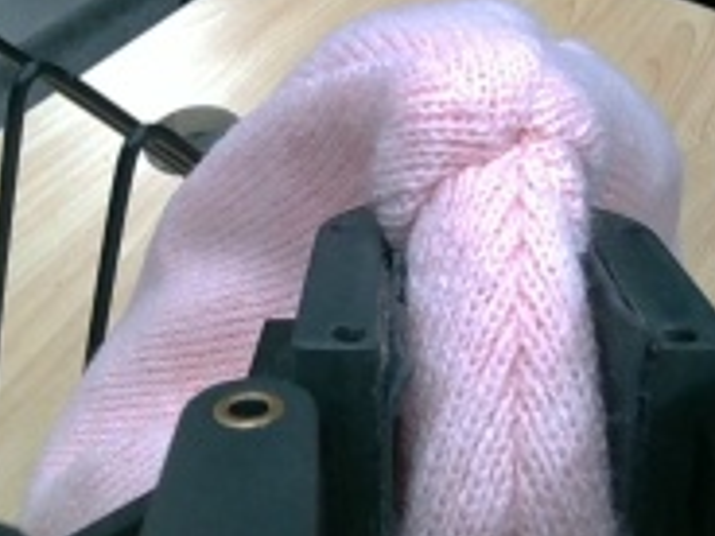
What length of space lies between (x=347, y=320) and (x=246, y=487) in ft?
0.074

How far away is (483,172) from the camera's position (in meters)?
0.093

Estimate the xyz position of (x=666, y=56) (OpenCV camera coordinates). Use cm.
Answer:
(16.6, -11.4, 44.1)

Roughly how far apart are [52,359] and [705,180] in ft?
0.966

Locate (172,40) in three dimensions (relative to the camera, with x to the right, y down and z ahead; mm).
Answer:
(-100, -124, 459)

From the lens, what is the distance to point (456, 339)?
84 mm

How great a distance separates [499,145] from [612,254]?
0.017 m

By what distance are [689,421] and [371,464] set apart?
2.9 cm

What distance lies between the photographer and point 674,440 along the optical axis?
0.077 m

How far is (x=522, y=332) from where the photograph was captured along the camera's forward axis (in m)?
0.083

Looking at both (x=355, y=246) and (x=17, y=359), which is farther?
(x=17, y=359)

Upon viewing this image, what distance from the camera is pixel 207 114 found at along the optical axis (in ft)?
1.409

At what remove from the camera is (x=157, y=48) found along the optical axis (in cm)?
45.6

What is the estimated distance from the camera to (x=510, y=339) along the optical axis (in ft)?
0.272

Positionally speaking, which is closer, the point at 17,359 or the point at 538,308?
the point at 538,308

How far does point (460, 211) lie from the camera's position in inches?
3.57

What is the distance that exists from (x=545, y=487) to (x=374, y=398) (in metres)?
0.018

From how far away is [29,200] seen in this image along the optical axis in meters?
0.390

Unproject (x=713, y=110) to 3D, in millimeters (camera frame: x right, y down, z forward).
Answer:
(180, -80, 414)
